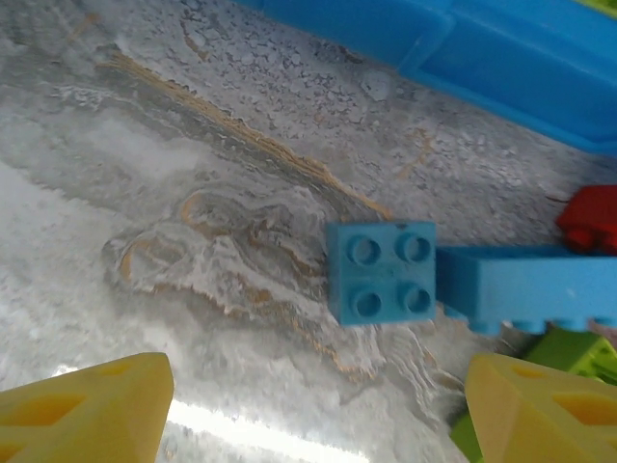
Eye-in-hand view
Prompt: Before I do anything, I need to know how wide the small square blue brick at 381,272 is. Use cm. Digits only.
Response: 3.4

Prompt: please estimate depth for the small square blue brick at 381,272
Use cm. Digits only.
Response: 11.7

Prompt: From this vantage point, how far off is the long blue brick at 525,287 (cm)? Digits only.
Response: 11.3

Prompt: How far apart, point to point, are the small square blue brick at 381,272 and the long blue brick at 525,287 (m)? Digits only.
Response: 0.043

